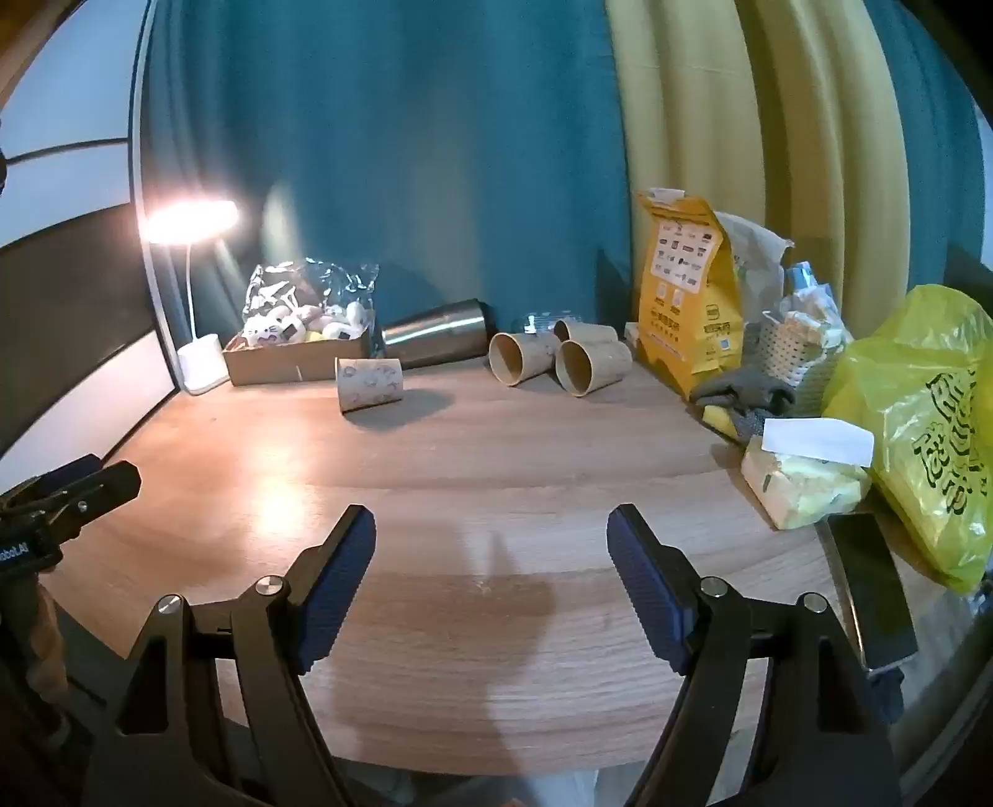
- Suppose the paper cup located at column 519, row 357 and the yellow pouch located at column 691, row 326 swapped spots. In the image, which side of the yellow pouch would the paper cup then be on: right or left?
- Right.
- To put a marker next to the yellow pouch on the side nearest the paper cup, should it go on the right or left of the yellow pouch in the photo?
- Left.
